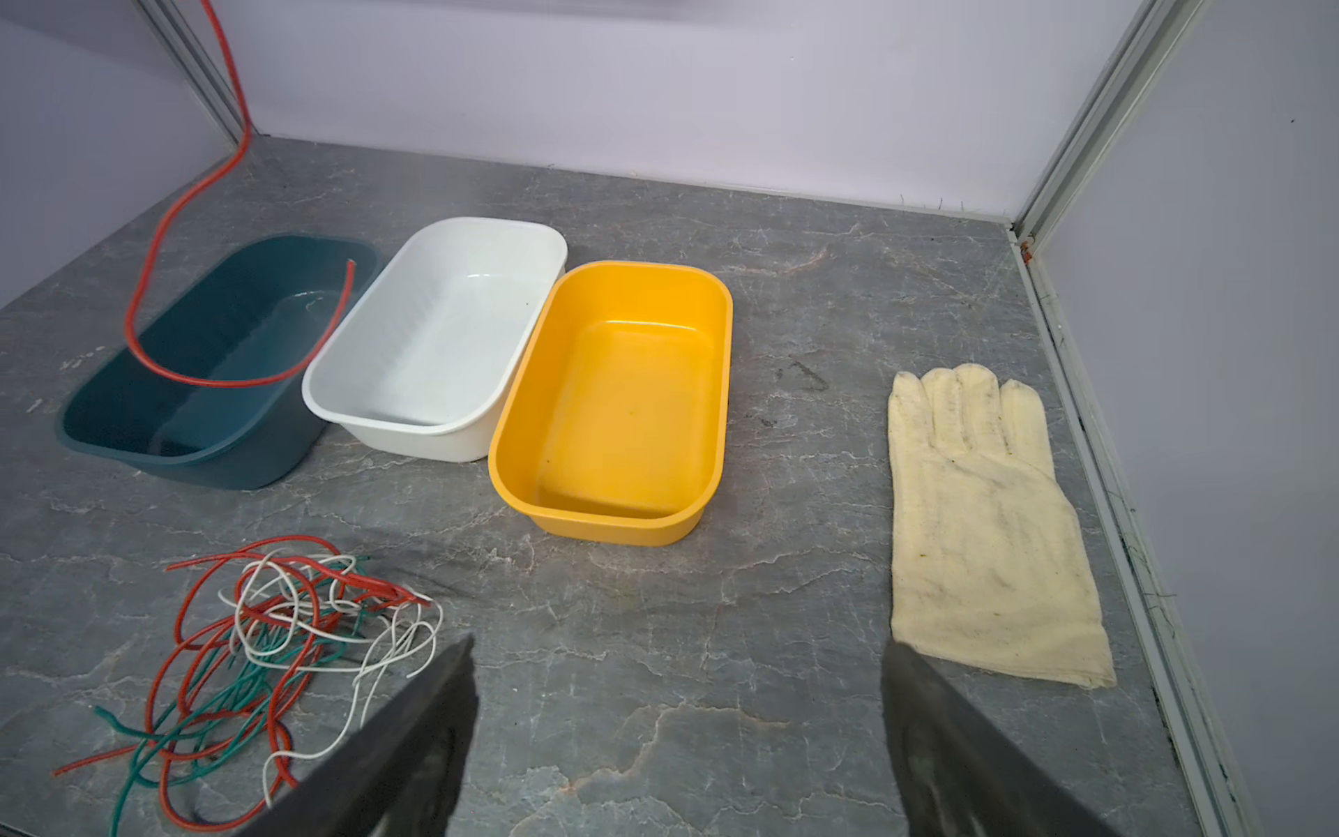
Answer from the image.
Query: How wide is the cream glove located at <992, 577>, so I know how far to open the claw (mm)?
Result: roughly 134 millimetres
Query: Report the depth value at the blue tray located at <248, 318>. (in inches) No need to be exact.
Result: About 19 inches from the camera.
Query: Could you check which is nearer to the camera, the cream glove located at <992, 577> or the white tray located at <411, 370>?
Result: The cream glove is nearer.
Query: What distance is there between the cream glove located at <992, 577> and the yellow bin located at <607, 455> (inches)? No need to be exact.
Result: 12 inches or so.
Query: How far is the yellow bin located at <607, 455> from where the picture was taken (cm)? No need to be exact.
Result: Roughly 40 centimetres from the viewpoint.
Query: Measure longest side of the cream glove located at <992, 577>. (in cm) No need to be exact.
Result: 22 centimetres or so.
